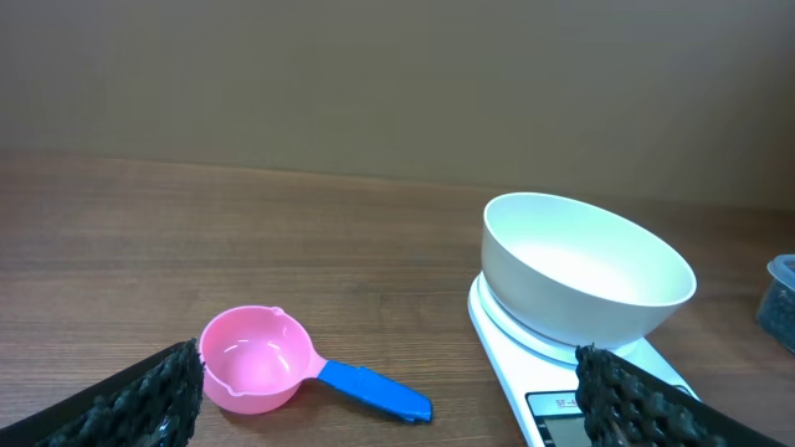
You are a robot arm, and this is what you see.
1. If someone looks at this photo as it is, which side, right or left, should they search for the scoop at <261, 358>?
Left
2. If the gripper moved sideways into the scoop at <261, 358>, which side of the gripper, right or left, would lead into the contact, as the camera sees it?
Left
